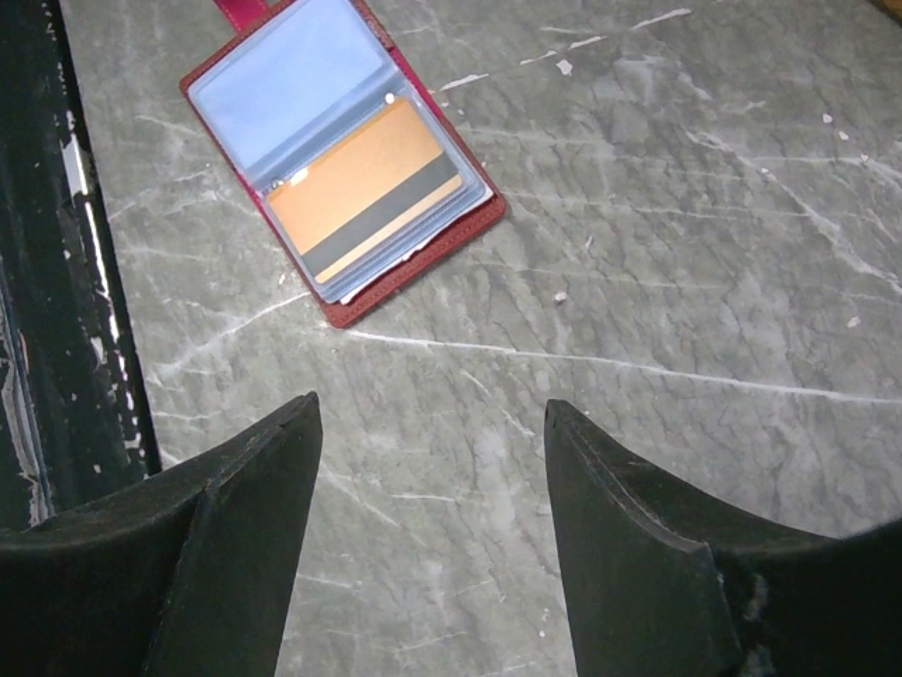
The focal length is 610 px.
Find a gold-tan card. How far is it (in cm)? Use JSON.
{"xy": [381, 177], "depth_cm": 29.4}
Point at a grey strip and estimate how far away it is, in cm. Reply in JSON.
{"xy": [430, 177], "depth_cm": 28.9}
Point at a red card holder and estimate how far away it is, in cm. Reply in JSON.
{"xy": [468, 226], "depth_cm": 29.5}
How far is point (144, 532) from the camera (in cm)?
6.9
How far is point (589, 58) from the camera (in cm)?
29.3
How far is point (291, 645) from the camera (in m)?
0.31
